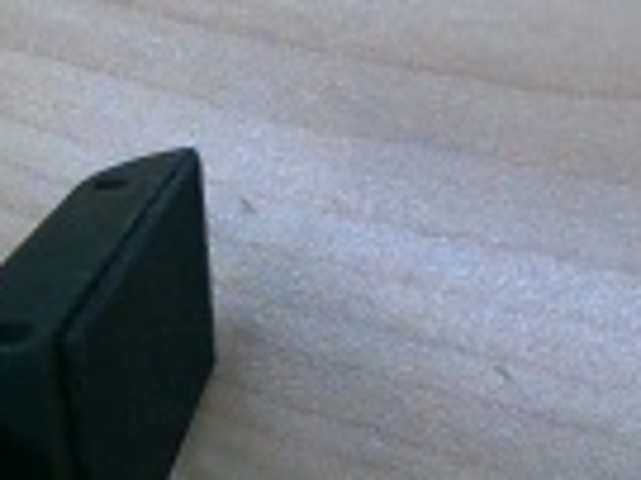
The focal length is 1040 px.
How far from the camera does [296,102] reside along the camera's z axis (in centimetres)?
12.3

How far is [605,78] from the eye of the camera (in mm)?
121

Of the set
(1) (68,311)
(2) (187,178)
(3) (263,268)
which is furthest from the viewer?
(3) (263,268)

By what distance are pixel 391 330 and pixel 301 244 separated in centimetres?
1.4

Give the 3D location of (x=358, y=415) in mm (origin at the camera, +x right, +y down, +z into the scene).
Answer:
(4, 18, 106)

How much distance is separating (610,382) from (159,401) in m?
0.05

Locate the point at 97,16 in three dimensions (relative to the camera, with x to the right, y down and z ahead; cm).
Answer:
(-2.7, -2.8, 13.1)

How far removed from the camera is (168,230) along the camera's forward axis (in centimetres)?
8.4

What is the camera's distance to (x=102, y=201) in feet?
0.28

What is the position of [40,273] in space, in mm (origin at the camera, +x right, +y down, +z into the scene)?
(-19, 2, 74)

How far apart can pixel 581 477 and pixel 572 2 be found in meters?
0.06

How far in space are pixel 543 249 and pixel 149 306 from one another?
0.163ft

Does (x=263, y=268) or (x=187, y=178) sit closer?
(x=187, y=178)

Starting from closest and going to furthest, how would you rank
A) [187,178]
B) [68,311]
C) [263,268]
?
1. [68,311]
2. [187,178]
3. [263,268]

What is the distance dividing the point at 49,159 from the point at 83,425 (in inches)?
2.39

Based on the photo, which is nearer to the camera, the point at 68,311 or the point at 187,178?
the point at 68,311

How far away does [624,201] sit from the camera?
0.11 meters

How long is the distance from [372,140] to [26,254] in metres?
0.05

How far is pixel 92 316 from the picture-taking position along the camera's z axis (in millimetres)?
70

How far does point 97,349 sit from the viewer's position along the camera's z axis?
70 mm

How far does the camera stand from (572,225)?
0.371 feet

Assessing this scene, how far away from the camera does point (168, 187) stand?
86 mm
